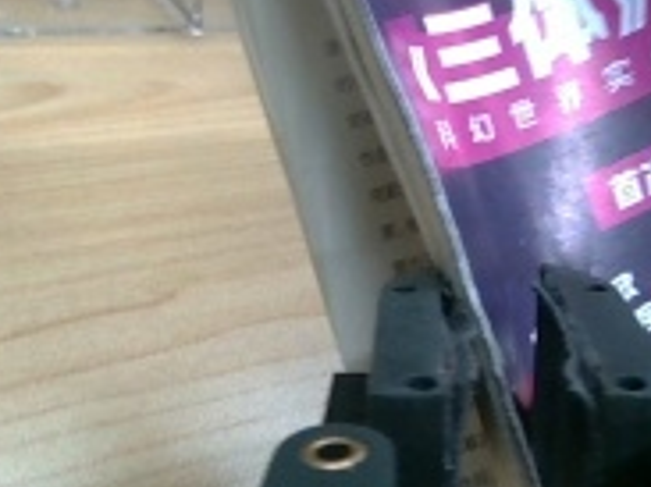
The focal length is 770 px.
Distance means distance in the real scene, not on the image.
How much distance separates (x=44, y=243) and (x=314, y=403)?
0.265 ft

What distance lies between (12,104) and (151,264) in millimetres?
74

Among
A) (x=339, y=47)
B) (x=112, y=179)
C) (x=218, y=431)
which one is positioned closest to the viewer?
(x=339, y=47)

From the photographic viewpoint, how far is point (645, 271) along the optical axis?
0.433 ft

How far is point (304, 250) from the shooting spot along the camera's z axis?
23.2cm

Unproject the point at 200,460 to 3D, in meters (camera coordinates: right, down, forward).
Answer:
(-0.027, 0.048, 0.171)

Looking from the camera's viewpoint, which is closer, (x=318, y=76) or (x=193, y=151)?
(x=318, y=76)

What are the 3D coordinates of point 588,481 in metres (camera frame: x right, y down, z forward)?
(0.027, 0.024, 0.075)

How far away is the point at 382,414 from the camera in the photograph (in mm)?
75

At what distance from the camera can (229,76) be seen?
0.967 ft

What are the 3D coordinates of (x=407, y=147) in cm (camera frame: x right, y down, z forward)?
(1.1, -1.3, 10.5)

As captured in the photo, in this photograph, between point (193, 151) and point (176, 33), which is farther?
point (176, 33)

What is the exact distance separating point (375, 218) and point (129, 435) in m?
0.086

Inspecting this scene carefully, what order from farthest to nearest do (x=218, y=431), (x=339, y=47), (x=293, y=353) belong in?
(x=293, y=353), (x=218, y=431), (x=339, y=47)

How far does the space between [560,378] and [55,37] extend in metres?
0.243

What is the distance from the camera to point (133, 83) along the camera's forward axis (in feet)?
0.896

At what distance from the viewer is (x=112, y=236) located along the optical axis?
0.215 m

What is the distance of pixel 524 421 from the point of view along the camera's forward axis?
0.102 meters

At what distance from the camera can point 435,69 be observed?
0.460 feet

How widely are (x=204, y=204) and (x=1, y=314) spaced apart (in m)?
0.069

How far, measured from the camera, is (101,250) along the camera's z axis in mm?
210

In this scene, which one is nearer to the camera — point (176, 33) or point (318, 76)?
point (318, 76)

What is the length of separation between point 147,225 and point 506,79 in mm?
117
